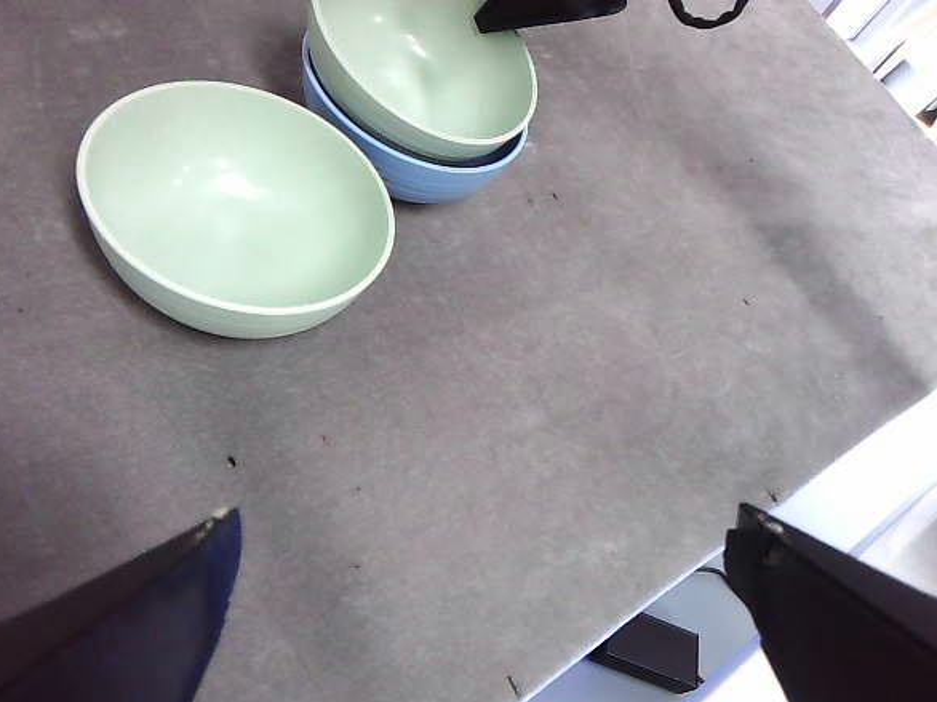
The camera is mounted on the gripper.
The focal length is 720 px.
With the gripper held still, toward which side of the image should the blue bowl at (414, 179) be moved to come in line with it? right
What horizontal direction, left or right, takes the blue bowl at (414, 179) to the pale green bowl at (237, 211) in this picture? left
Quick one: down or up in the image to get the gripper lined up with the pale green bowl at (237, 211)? up
